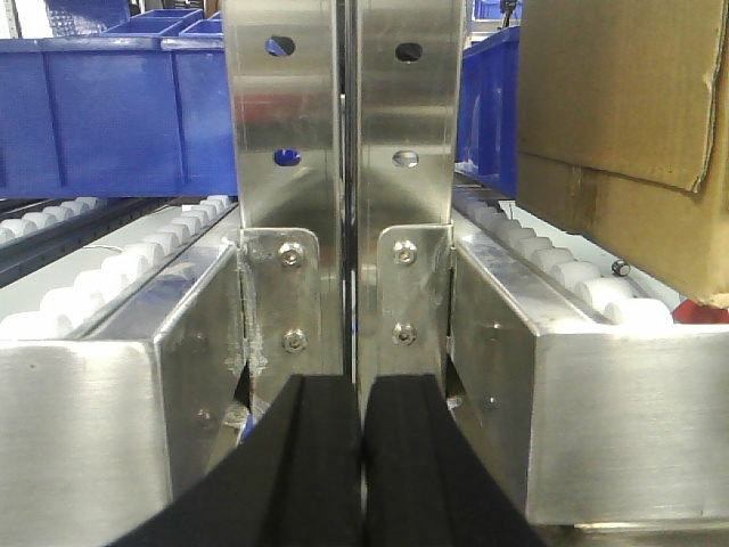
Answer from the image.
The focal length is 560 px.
Q1. Estimate the distance between the camera and the spot at <539, 217>.
[A] 71.8 centimetres [B] 48.1 centimetres
A1. B

Q2. Estimate the distance between the camera and the spot at <632, 381>.
[A] 17.0 centimetres [B] 4.2 centimetres [C] 2.1 centimetres [D] 8.4 centimetres
A2. A

Q3. Estimate the distance between the camera and the spot at <702, 120>.
[A] 43.6 centimetres [B] 24.0 centimetres [C] 13.2 centimetres
A3. B

Q4. Estimate the distance between the camera and the spot at <67, 437>.
[A] 15.9 centimetres [B] 7.4 centimetres [C] 33.9 centimetres [D] 3.5 centimetres
A4. A

Q5. Estimate the distance between the camera and the spot at <466, 259>.
[A] 47.4 centimetres [B] 82.0 centimetres [C] 27.4 centimetres
A5. C

